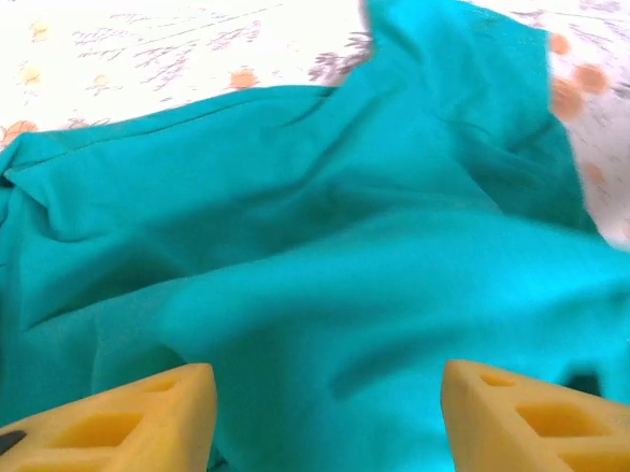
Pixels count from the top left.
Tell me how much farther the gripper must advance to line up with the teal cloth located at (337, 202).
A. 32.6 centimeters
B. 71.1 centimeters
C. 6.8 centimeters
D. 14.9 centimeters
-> D. 14.9 centimeters
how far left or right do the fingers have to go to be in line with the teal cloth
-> right: 0.7 centimeters
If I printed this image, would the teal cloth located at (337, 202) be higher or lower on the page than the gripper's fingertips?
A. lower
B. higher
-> B. higher
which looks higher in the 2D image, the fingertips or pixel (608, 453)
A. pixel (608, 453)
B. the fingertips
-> B. the fingertips
